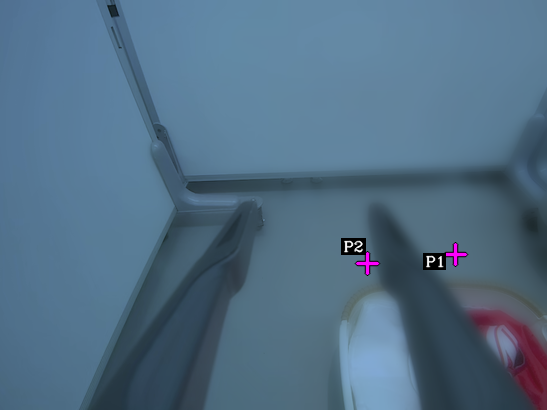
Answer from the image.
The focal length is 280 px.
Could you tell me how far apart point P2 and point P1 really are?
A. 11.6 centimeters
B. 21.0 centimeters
B

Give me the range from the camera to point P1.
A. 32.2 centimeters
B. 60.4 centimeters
B

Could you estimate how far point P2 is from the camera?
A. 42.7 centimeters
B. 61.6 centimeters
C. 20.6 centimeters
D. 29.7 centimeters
B

